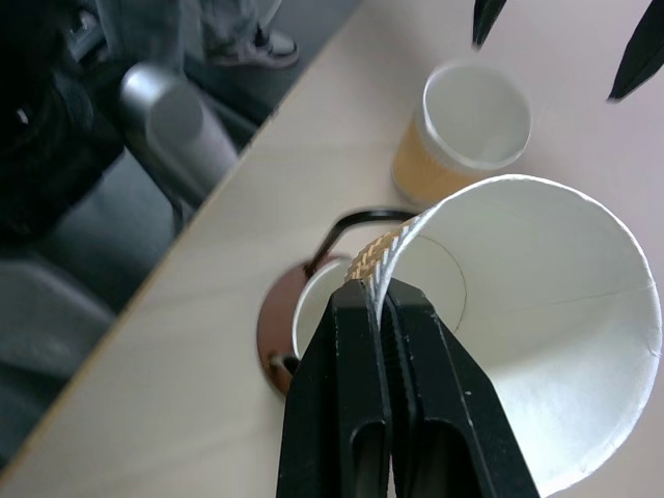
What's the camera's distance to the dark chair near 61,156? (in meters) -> 0.331
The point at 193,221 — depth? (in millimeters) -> 283
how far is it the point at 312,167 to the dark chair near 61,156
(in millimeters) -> 207
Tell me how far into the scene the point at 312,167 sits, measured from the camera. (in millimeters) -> 310
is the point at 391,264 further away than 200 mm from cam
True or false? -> False.
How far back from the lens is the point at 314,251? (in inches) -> 11.5
